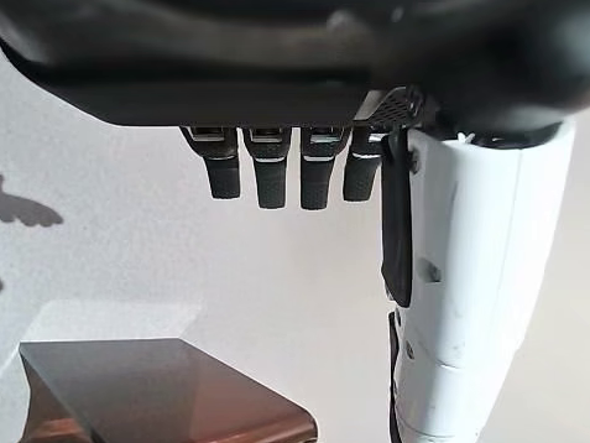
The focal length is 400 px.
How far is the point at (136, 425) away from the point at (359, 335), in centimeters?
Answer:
About 91.6 cm
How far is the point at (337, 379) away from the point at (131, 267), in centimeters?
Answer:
About 69.3 cm
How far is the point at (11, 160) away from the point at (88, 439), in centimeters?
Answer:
About 43.8 cm
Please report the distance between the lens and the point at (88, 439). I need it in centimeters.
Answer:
About 37.9 cm
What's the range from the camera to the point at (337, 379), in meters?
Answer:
About 1.130 m
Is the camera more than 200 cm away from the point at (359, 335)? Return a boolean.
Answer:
False
